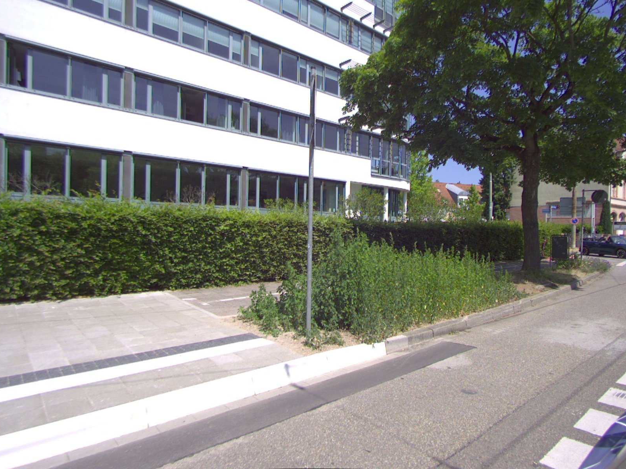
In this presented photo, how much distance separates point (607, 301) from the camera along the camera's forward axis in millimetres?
8739

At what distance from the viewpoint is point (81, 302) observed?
6.81m

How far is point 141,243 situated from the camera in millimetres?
7926

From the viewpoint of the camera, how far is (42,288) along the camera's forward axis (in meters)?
6.89

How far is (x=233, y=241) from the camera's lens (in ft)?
30.0

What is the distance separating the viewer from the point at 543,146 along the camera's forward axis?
44.8 feet

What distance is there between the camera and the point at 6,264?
648 cm

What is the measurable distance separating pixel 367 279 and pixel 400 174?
21.2m

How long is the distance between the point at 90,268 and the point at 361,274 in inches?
205

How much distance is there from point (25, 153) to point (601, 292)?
804 inches

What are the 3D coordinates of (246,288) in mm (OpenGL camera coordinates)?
(-1513, -1183, -8860)

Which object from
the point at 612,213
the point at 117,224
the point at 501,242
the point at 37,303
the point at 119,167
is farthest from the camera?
the point at 612,213

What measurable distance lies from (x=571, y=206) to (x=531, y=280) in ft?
97.7

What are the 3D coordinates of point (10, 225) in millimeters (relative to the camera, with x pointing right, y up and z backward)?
(-5051, 147, -6521)

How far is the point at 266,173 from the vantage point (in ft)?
62.6

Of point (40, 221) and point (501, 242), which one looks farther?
point (501, 242)

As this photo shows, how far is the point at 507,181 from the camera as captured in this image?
56696mm

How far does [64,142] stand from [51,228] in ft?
27.7

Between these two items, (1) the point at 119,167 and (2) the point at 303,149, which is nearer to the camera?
(1) the point at 119,167

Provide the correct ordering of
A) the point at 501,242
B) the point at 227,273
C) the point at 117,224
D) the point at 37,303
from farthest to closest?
the point at 501,242 → the point at 227,273 → the point at 117,224 → the point at 37,303

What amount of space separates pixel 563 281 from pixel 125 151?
15.6 metres

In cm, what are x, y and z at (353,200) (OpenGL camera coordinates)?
(252, 205, -2409)

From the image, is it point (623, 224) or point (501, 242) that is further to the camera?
point (623, 224)
